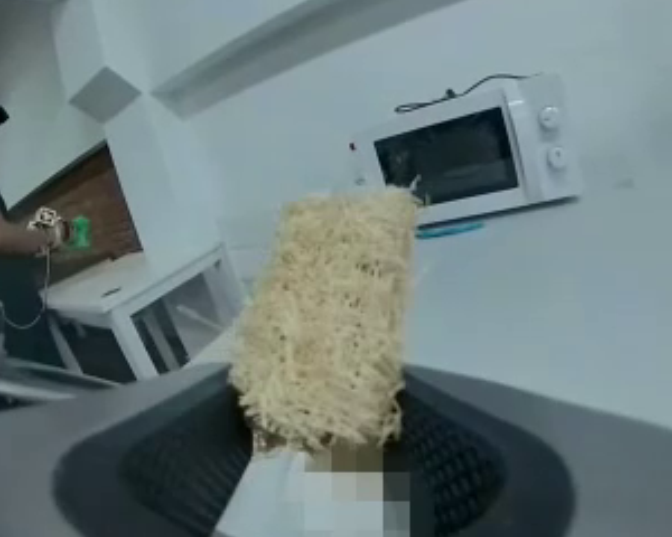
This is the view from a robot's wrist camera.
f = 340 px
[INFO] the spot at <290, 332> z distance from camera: 98mm
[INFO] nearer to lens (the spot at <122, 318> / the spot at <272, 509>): the spot at <272, 509>
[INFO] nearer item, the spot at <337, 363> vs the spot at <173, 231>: the spot at <337, 363>
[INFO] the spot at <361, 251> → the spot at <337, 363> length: 34mm
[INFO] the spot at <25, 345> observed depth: 890mm
